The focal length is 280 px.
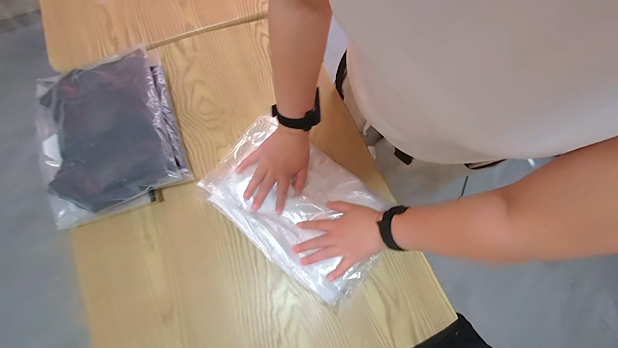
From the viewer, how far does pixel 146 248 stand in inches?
20.37

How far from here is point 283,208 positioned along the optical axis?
513 mm

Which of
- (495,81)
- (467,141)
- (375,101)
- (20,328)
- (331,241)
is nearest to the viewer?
(495,81)

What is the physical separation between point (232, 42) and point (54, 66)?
40.9 centimetres

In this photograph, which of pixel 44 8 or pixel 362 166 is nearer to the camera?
pixel 362 166

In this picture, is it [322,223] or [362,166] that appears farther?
[362,166]

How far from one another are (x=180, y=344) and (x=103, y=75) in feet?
1.699

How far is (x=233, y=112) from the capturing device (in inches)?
23.54

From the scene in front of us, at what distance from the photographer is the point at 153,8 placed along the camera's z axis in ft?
2.188

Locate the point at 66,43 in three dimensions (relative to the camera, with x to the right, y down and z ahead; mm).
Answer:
(-571, -306, 652)

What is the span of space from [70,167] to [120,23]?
1.221 feet

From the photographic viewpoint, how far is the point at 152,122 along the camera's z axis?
51.1cm

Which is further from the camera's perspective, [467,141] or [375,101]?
[375,101]

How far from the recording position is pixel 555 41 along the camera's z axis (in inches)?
5.81

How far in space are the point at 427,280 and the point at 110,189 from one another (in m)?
0.590

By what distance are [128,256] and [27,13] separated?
1.883 metres

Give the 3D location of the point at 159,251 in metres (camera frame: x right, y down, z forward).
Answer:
(-0.276, 0.144, 0.514)

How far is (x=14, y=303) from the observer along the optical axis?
1098 mm

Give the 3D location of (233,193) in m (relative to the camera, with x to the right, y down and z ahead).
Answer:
(-0.137, 0.035, 0.503)

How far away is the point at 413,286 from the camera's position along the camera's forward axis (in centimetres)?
51.1

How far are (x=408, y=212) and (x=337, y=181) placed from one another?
6.44 inches

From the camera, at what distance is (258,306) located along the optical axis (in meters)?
0.494

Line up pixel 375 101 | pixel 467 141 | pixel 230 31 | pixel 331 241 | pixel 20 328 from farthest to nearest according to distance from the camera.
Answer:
1. pixel 20 328
2. pixel 230 31
3. pixel 331 241
4. pixel 375 101
5. pixel 467 141
